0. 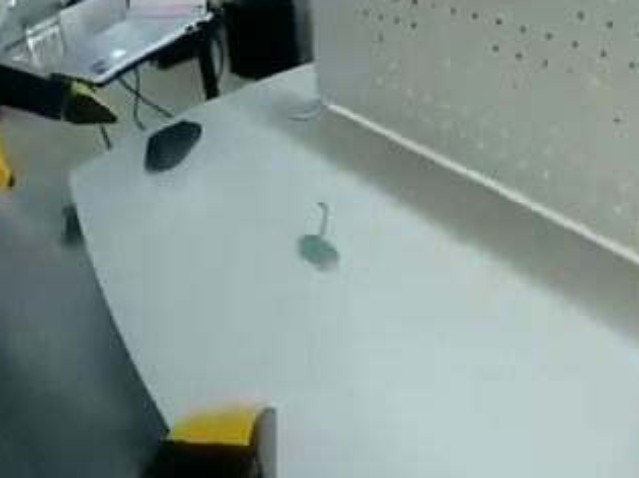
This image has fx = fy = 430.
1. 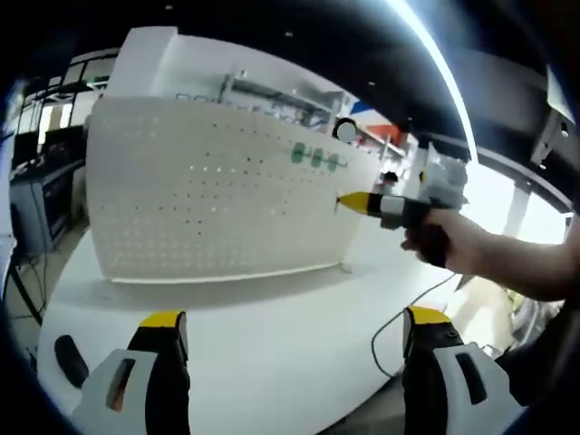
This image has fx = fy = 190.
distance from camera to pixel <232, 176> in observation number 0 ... 50cm
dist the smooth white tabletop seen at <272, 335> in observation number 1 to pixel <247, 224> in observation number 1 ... 23cm
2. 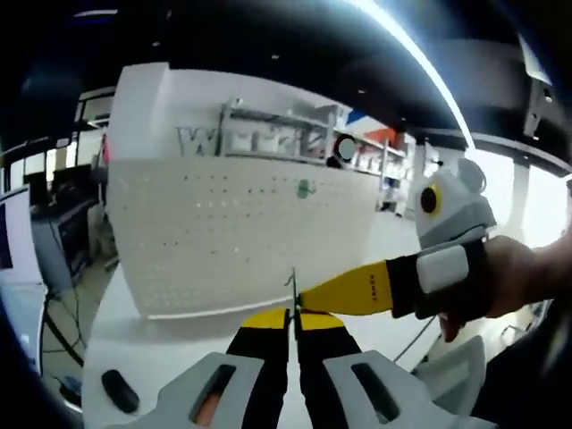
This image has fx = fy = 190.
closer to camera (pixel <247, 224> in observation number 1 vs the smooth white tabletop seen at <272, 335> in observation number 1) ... the smooth white tabletop seen at <272, 335> in observation number 1
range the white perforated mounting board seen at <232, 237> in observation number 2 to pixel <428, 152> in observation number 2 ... 226cm
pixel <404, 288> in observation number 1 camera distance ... 57cm
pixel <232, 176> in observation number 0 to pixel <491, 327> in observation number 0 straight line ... 34cm
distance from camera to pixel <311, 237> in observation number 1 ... 51cm
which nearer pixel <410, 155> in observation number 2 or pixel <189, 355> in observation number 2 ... pixel <189, 355> in observation number 2
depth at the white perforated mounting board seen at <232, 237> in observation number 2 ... 39cm
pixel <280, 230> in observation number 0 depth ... 42cm
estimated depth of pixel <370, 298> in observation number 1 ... 49cm
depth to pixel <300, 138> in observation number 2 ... 308cm
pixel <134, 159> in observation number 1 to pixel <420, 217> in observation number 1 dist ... 44cm
